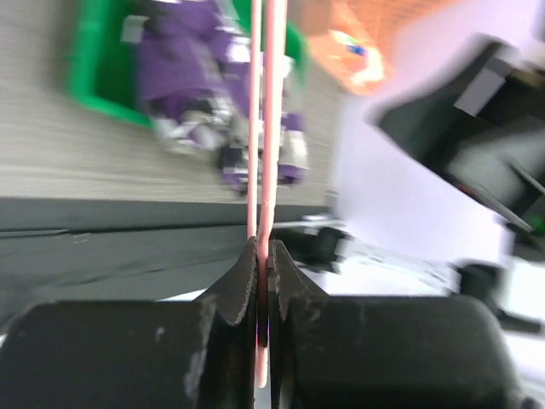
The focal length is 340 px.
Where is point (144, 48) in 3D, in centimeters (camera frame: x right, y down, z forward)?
(-13.2, -16.2, 33.9)

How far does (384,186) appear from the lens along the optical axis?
91.0cm

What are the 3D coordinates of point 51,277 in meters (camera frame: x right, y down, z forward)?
(-0.243, 0.078, 0.362)

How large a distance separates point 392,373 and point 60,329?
0.106ft

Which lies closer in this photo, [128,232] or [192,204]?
[128,232]

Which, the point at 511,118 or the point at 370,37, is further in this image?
the point at 370,37

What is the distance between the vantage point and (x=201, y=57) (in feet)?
1.138

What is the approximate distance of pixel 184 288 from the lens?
0.516 metres

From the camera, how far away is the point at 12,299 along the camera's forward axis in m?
0.336

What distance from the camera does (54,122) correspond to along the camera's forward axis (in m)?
0.348

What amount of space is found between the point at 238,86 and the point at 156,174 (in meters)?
0.164

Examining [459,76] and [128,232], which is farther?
[128,232]

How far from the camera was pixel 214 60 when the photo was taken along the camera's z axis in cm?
41.6

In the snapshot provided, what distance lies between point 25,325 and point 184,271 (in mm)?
500

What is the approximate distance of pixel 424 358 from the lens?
31mm

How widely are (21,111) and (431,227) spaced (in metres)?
0.839

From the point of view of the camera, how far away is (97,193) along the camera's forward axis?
39.4cm

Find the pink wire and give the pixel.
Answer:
(272, 102)
